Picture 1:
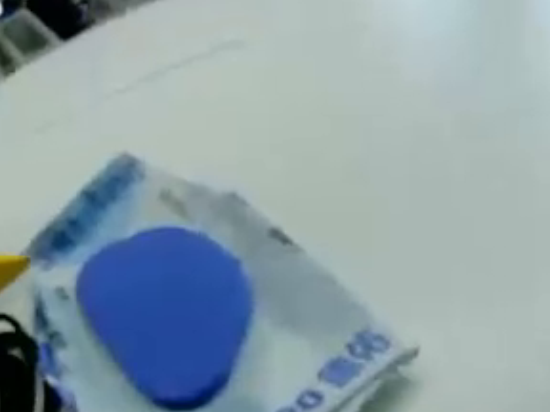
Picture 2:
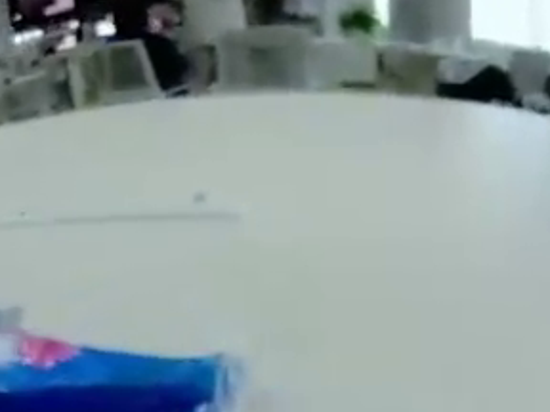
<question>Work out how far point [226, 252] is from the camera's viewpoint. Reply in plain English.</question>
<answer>From where the picture was taken, point [226, 252] is about 29.2 centimetres away.</answer>
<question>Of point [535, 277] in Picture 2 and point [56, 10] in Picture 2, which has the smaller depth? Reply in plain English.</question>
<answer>Between point [535, 277] in Picture 2 and point [56, 10] in Picture 2, the one closer to the camera is point [535, 277] in Picture 2.</answer>
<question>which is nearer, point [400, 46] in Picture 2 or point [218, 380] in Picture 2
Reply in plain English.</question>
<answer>Weighing point [400, 46] in Picture 2 against point [218, 380] in Picture 2 for camera distance, the nearer is point [218, 380] in Picture 2.</answer>
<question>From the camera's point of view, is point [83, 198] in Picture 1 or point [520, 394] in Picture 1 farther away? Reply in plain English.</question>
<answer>Given point [520, 394] in Picture 1 and point [83, 198] in Picture 1, the farther one from the lens is point [83, 198] in Picture 1.</answer>
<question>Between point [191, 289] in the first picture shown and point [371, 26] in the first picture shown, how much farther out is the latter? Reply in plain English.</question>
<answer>Point [371, 26] in the first picture shown is farther from the camera than point [191, 289] in the first picture shown by 23.6 centimetres.</answer>
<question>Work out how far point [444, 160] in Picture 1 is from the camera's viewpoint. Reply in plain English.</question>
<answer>Point [444, 160] in Picture 1 is at a depth of 22.5 centimetres.</answer>
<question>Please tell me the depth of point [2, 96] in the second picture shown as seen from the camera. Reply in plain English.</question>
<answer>The z-distance from the camera to point [2, 96] in the second picture shown is 267.2 centimetres.</answer>
